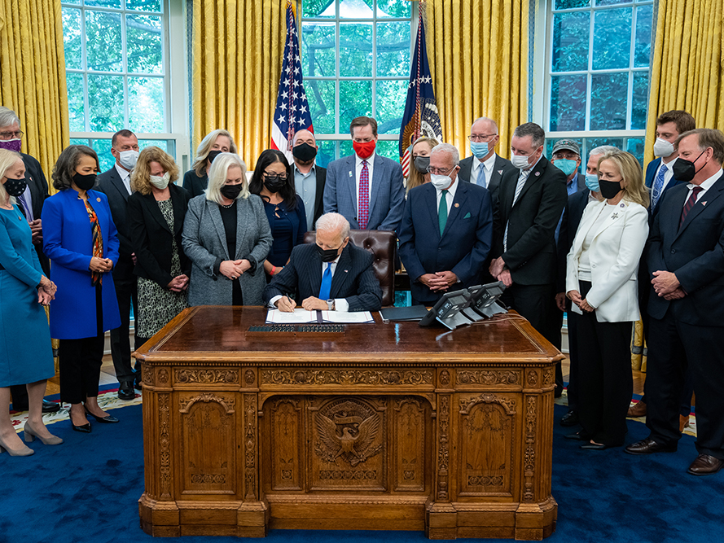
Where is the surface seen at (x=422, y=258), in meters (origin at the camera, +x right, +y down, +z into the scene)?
(0.36, -0.08, 3.81)

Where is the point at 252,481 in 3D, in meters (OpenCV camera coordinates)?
(-0.43, 0.82, 2.50)

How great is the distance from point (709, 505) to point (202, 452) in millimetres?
2196

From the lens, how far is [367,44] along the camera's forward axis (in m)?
6.00

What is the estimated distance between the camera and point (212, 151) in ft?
13.9

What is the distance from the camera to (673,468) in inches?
128

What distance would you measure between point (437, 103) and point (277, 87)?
1428mm

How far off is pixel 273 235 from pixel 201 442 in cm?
169

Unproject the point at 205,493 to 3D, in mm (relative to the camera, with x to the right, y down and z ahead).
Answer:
(-613, 871, 2516)

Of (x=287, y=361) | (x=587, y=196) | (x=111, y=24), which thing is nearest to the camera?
(x=287, y=361)

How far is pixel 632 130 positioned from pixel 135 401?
14.8 ft

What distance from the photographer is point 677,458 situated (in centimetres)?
337

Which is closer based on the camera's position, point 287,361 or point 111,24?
point 287,361

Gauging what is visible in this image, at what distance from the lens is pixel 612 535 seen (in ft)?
8.40

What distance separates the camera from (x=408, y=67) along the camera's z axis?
6.00m

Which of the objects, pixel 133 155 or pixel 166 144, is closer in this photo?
pixel 133 155

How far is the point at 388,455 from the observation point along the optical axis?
2.55m

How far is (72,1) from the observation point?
537cm

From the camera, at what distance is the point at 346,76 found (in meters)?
6.00

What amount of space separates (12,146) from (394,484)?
2.78 meters

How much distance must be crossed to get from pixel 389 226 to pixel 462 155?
1881mm

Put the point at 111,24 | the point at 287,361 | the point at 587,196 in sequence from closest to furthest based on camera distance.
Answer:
the point at 287,361 → the point at 587,196 → the point at 111,24

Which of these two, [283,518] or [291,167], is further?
[291,167]
